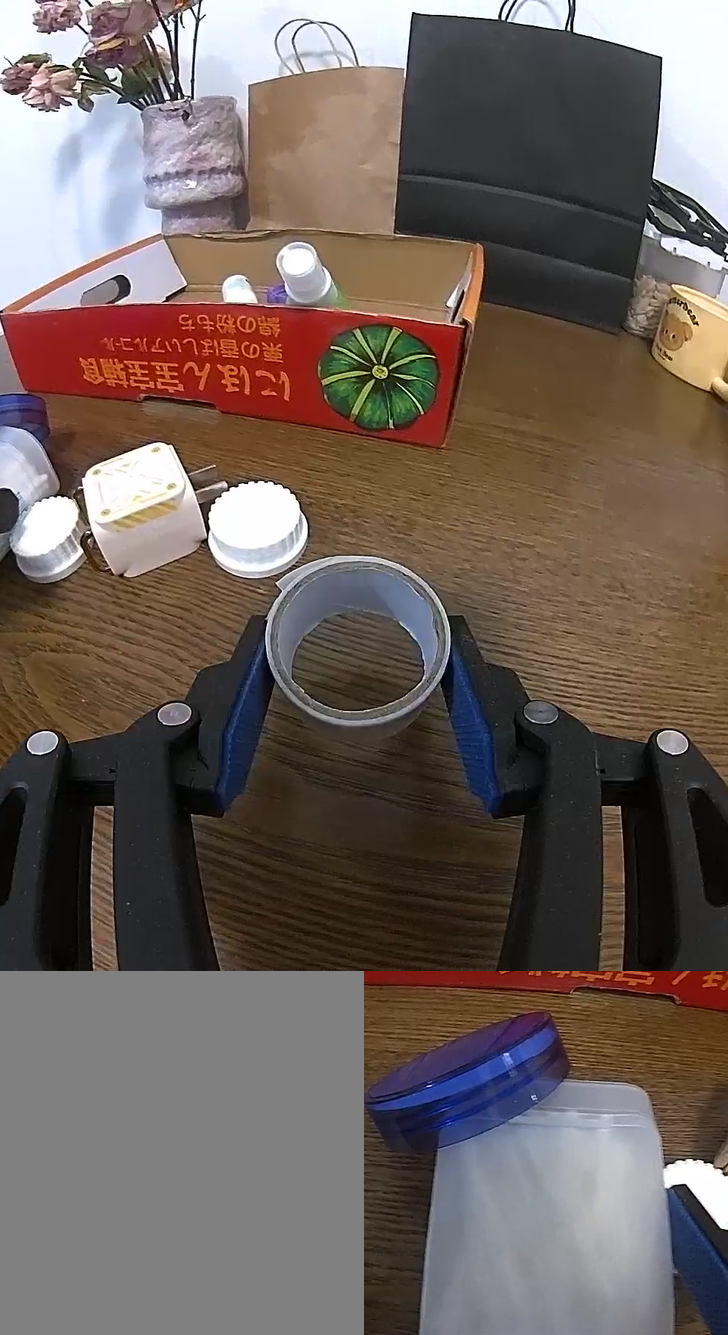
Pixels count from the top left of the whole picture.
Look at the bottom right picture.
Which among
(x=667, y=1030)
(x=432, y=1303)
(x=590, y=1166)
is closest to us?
(x=432, y=1303)

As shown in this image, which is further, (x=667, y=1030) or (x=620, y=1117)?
(x=667, y=1030)

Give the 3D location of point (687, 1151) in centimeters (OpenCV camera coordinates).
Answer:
(5.8, 0.1, 16.1)

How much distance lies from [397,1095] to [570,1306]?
2.73 inches

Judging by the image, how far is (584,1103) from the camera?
4.53 inches

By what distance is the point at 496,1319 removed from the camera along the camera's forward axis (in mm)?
89

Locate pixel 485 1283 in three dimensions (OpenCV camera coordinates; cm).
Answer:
(-1.3, 3.1, 9.3)

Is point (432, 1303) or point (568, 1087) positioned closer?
point (432, 1303)

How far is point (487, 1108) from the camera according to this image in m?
0.102

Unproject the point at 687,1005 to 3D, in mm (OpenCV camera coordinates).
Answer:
(80, -77, 206)

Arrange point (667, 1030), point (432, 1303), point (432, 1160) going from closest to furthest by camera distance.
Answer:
point (432, 1303) → point (432, 1160) → point (667, 1030)

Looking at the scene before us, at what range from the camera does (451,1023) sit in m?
0.178

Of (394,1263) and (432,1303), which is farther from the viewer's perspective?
(394,1263)

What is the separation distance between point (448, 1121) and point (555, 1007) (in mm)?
115

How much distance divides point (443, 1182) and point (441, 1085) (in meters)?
0.025

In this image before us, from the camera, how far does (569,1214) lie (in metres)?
0.103

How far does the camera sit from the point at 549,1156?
10.8 centimetres

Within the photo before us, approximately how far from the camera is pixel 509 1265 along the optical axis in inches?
3.75

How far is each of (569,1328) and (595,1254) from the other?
0.064 ft

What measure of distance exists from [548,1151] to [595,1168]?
0.013 metres

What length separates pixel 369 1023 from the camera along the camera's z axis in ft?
0.563

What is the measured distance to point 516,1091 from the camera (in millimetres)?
104

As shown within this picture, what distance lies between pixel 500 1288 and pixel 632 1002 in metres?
0.164
